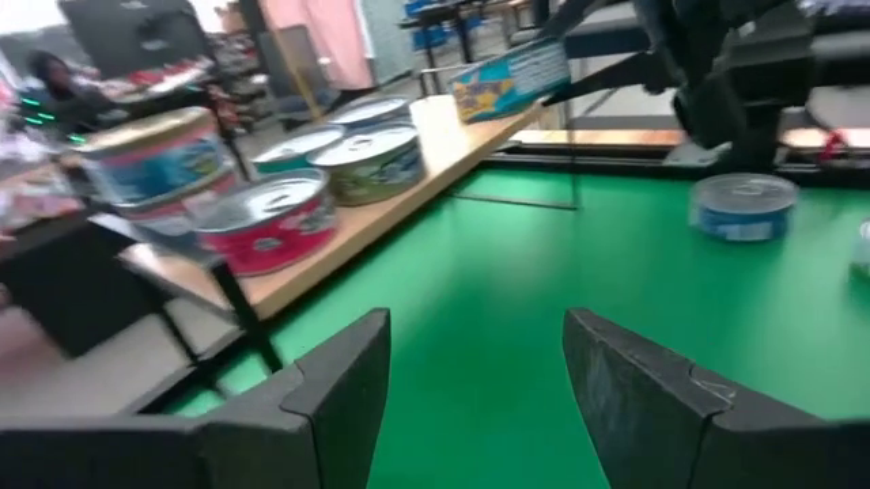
Is the tin seen at [373, 162] still farther away than 9 cm along the line the tool tip is pointing? (yes/no)
Yes

From the jaws, how far left or right is the can seen at [741, 201]? Reply in plain English.
Probably 27.5 cm right.

Lateral offset, tool tip to the tin seen at [373, 162]? Reply in plain English.
Maybe 5.6 cm left.

Distance the end effector must still advance to come level with the can seen at [741, 201]? Reply in plain English.
Around 30.7 cm to go.

